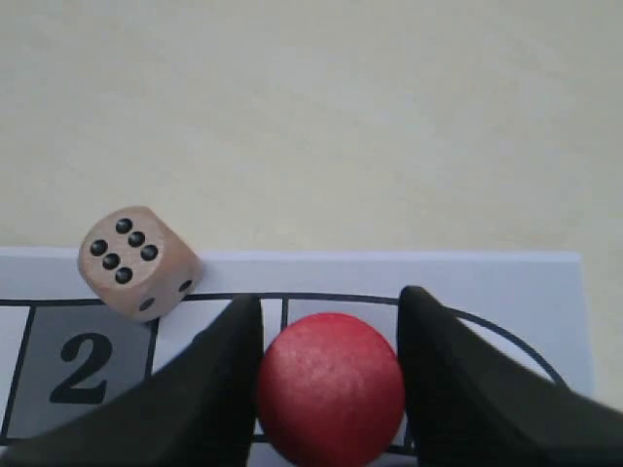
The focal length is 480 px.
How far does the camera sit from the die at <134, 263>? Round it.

Roughly 15 centimeters.

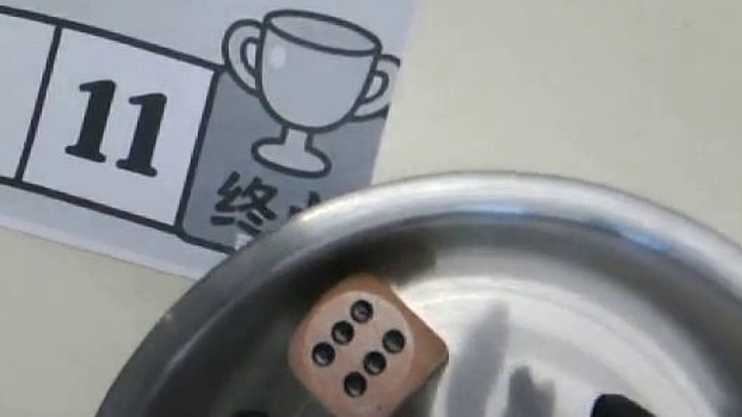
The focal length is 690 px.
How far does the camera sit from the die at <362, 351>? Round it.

Roughly 15 centimeters.

